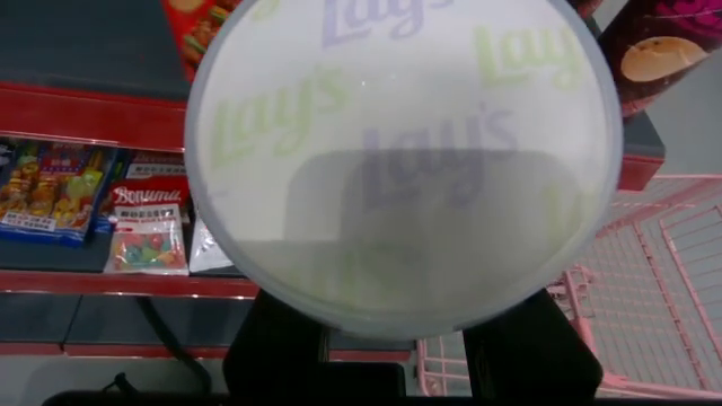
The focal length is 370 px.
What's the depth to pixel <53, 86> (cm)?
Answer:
~26.4 cm
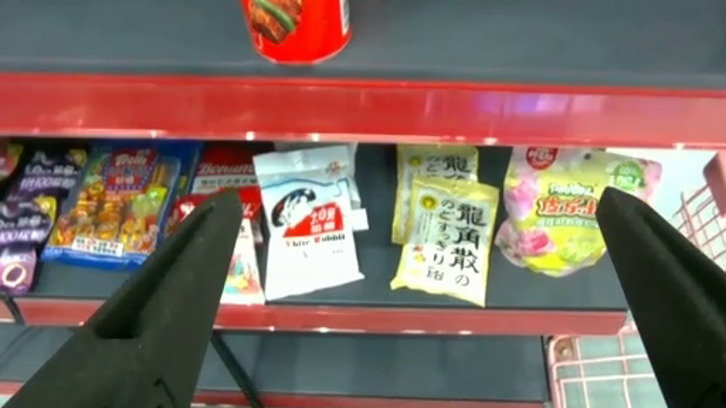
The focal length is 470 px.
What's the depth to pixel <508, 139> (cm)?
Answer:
~30.7 cm
